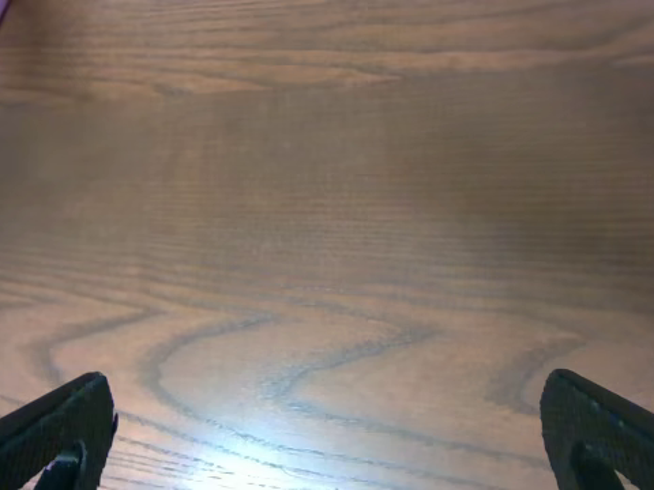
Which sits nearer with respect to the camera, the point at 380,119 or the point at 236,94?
the point at 380,119

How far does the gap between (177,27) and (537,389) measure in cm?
39.7

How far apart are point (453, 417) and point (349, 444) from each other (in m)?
0.07

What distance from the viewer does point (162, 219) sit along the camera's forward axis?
34.1 centimetres

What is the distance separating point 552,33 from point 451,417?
0.877 feet

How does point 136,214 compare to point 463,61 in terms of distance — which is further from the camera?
point 136,214

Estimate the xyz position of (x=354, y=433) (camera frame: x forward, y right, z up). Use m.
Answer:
(0.272, 0.017, -0.116)

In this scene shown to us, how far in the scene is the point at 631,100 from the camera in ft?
0.93

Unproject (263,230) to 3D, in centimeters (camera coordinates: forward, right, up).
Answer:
(32.0, -4.6, 1.0)

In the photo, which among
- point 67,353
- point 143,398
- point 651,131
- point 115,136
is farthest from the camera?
point 115,136

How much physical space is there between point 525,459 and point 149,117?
36.7 cm

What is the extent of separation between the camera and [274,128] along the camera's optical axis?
339 millimetres

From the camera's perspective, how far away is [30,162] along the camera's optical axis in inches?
15.23

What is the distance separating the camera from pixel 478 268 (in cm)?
28.0

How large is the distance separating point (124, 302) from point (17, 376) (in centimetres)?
10.5

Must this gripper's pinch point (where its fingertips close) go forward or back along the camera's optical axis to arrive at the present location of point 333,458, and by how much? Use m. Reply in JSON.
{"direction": "forward", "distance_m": 0.176}

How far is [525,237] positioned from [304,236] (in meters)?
0.14

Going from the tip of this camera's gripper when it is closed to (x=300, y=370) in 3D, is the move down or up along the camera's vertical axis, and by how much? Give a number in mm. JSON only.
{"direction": "down", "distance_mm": 48}

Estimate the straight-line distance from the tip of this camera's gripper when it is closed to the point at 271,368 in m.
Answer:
0.21

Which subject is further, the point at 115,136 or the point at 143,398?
the point at 115,136

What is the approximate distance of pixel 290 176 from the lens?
12.82 inches

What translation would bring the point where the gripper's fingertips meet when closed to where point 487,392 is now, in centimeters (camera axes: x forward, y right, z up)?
(16.7, 9.6, -5.3)

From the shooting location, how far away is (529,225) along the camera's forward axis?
280 mm

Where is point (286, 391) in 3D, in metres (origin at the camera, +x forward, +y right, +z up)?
(0.288, -0.026, -0.095)

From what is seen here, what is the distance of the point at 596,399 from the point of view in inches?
3.06

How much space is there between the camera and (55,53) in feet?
1.36

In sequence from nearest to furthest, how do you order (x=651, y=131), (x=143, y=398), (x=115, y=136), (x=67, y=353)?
(x=651, y=131), (x=143, y=398), (x=67, y=353), (x=115, y=136)
